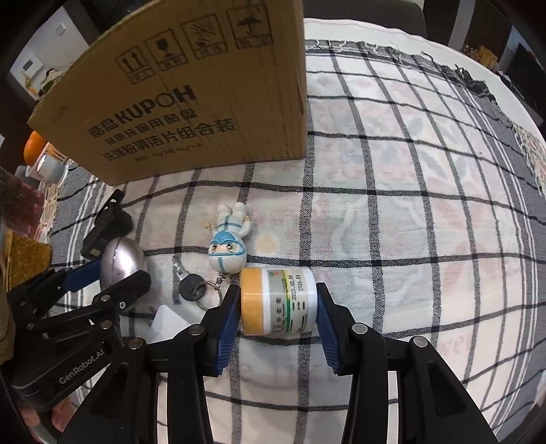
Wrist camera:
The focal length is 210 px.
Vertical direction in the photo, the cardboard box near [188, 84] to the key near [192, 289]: down.
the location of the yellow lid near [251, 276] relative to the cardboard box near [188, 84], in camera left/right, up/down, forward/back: 3.5 centimeters to the right, 10.5 centimeters down and 2.3 centimeters forward
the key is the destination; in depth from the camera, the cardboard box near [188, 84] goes farther
